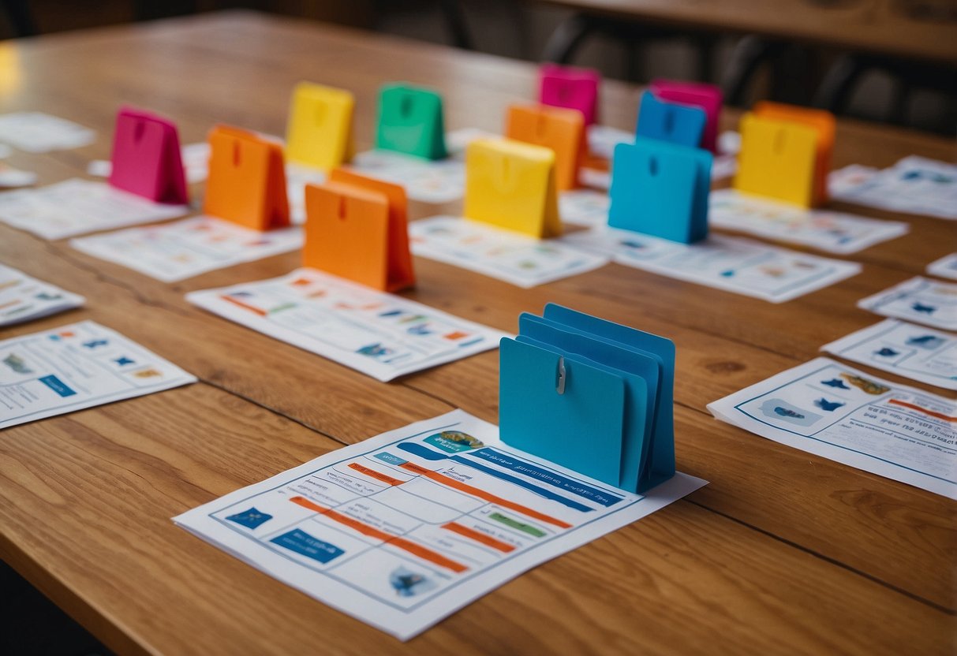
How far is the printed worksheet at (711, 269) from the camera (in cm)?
141.6
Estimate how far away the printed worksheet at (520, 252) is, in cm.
143.5
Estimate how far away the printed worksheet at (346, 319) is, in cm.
119.8
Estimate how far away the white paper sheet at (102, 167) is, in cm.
177.4
